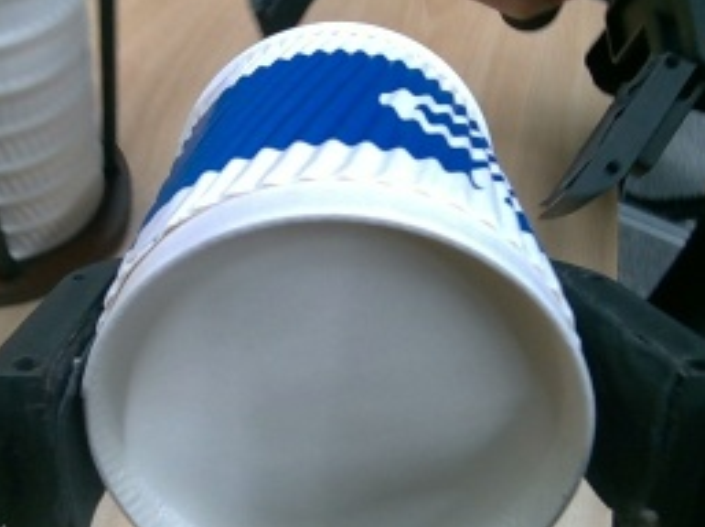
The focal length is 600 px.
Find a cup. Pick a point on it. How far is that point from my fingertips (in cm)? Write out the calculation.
Where the fingertips would meet: at (317, 303), depth ≈ 11.4 cm
Cup: at (341, 393), depth ≈ 7.1 cm
Ahead = object depth − fingertip depth = 7.1 − 11.4 = -4.3 cm
Right of the fingertips ≈ -0.1 cm
Down from the fingertips ≈ 0.8 cm
Total distance = √(ahead² + right² + down²) = √((-4.3)² + (-0.1)² + 0.8²) = 4.4 cm
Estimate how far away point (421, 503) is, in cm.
7.5
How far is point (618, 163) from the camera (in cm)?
13.3
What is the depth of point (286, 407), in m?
0.072
